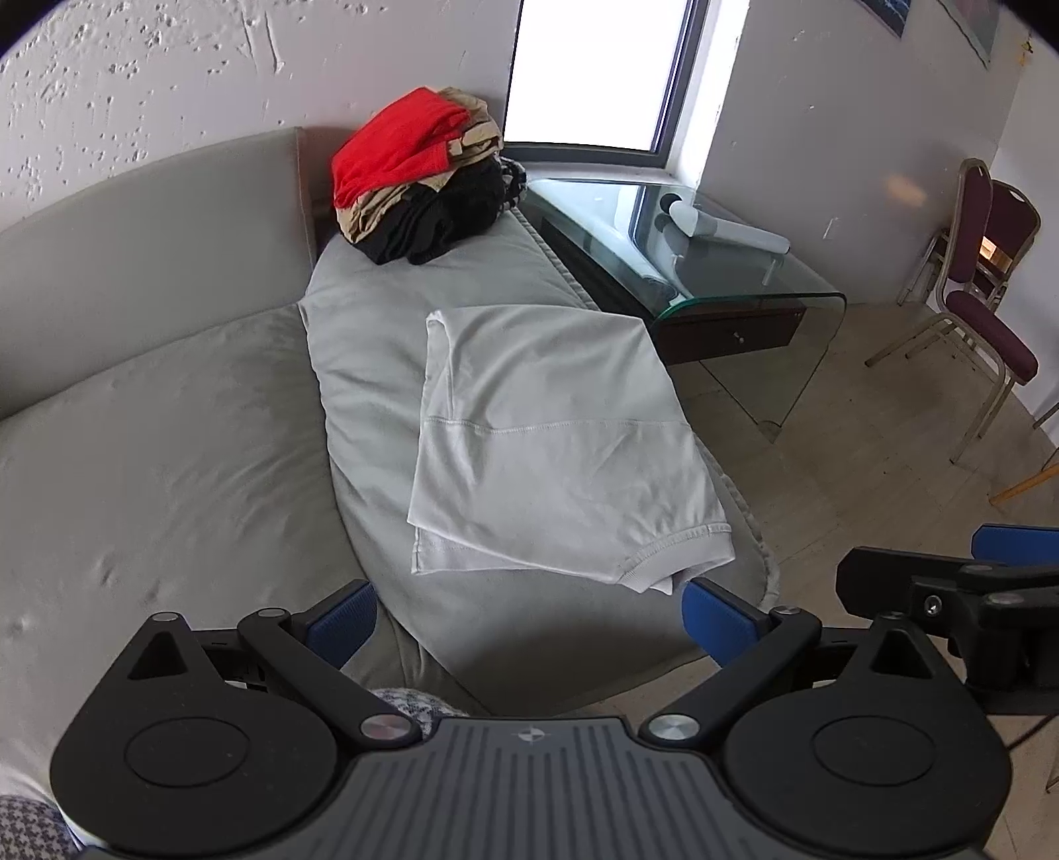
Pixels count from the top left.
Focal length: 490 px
- Can you tell whether the white garment is broader than 10 centimeters? Format: JSON
- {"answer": true}
- closer one? the white garment / the large grey cushion at [178, 246]
Format: JSON
- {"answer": "white garment"}
- From the white garment at [560, 458], how far is the large grey cushion at [178, 246], in cm? Format: JSON
- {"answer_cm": 59.2}
